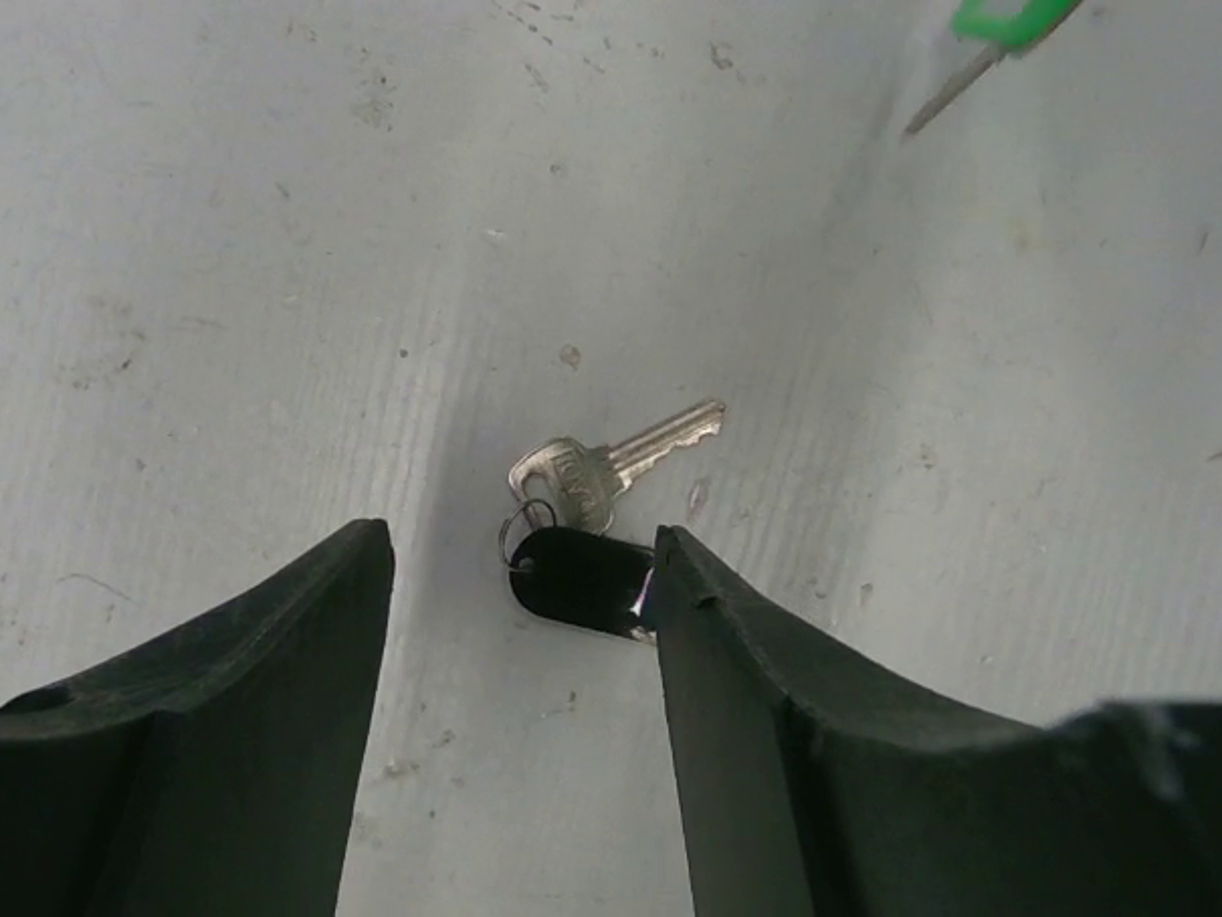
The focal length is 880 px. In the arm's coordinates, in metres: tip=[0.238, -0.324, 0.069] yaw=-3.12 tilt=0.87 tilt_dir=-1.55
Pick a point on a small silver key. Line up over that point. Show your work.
Small silver key: pixel (586, 473)
Going straight down, the gripper lands at: (530, 512)
Offset right in the picture ~ 0.013 m
Offset up in the picture ~ 0.010 m
Picture right, in the arm's axes = (cos(yaw), sin(yaw)) = (cos(-3.12), sin(-3.12)) = (-1.000, -0.022)
Picture up, in the arm's axes = (-sin(yaw), cos(yaw)) = (0.022, -1.000)
Move = offset right * picture right + offset up * picture up = 0.013 * (-1.000, -0.022) + 0.010 * (0.022, -1.000) = (-0.013, -0.010) m
Goal = tip + move = (0.238, -0.324) + (-0.013, -0.010) = (0.225, -0.334) m
Length of the move = sqrt((-0.013)**2 + (-0.010)**2) = 0.016 m
Lined up before moving (within 0.02 m)? 0.016 < 0.02, so yes
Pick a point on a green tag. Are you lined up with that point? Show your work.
Green tag: pixel (1008, 23)
Going straight down, the gripper lands at: (530, 512)
Offset right in the picture ~ 0.112 m
Offset up in the picture ~ 0.115 m
Picture right, in the arm's axes = (cos(yaw), sin(yaw)) = (cos(-3.12), sin(-3.12)) = (-1.000, -0.022)
Picture up, in the arm's axes = (-sin(yaw), cos(yaw)) = (0.022, -1.000)
Move = offset right * picture right + offset up * picture up = 0.112 * (-1.000, -0.022) + 0.115 * (0.022, -1.000) = (-0.109, -0.117) m
Goal = tip + move = (0.238, -0.324) + (-0.109, -0.117) = (0.129, -0.441) m
Length of the move = sqrt((-0.109)**2 + (-0.117)**2) = 0.160 m
Lined up (within 0.02 m)? 0.160 >= 0.02, so no
